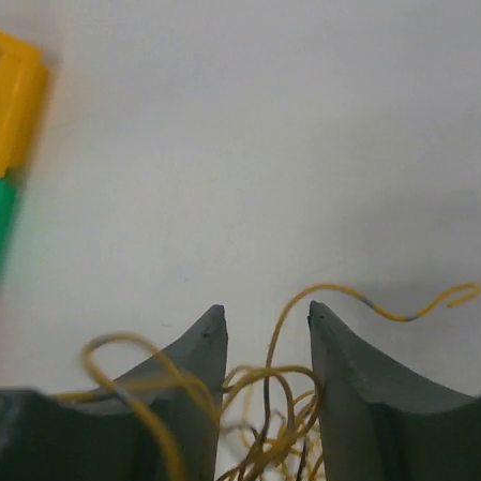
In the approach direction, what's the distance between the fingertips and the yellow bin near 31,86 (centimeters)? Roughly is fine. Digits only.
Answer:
27
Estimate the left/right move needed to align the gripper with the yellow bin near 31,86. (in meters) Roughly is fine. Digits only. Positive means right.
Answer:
-0.21
